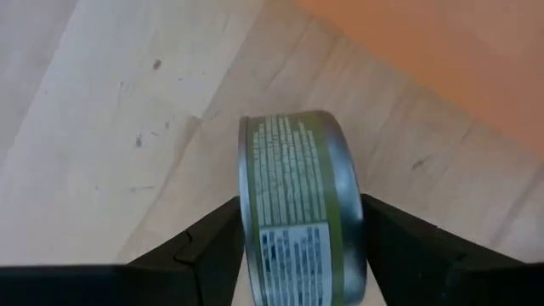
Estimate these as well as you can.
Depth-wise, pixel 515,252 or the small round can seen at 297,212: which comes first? The small round can seen at 297,212.
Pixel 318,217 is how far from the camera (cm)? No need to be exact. 8 cm.
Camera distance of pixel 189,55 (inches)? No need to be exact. 6 in.
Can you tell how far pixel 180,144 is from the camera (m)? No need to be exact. 0.16 m.
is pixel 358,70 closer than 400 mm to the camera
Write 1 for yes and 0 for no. 1
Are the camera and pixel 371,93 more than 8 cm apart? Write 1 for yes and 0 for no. 1
